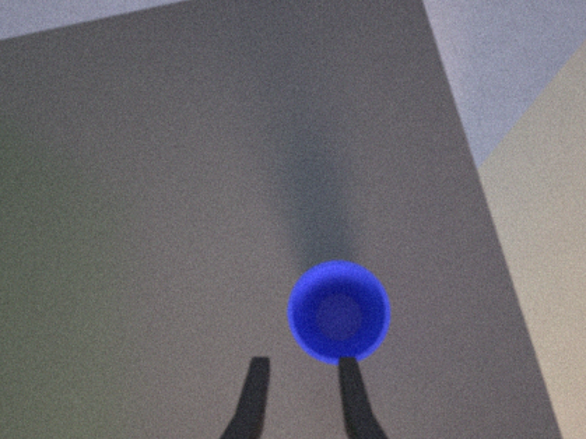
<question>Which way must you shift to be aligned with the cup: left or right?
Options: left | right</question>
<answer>right</answer>
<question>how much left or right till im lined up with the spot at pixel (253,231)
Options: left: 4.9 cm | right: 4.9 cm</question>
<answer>left: 4.9 cm</answer>
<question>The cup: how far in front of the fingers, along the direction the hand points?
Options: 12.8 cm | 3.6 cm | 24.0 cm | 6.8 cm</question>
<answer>12.8 cm</answer>
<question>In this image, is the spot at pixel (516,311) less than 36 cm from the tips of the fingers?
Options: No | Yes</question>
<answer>Yes</answer>
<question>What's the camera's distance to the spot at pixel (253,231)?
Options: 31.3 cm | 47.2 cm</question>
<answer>31.3 cm</answer>
